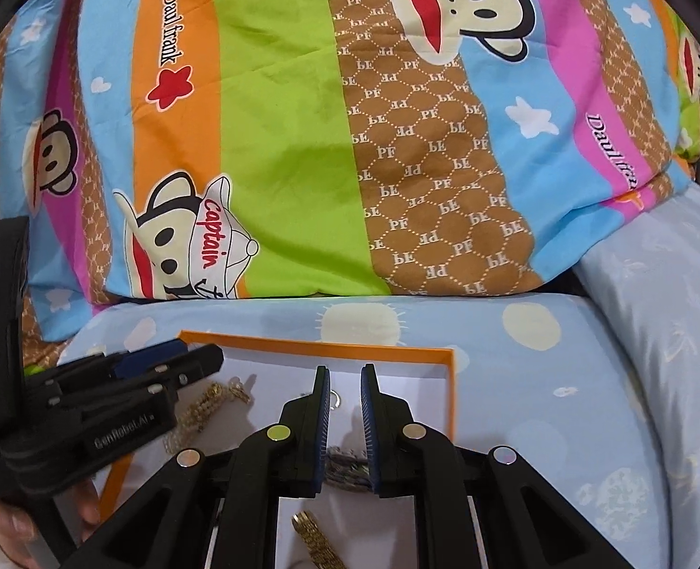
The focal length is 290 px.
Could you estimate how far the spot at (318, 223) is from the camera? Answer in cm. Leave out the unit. 28.5
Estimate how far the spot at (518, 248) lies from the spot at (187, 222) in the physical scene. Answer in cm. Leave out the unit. 34.5
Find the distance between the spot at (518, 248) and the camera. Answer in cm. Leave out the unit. 21.2
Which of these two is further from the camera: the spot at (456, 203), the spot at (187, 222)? spot at (187, 222)
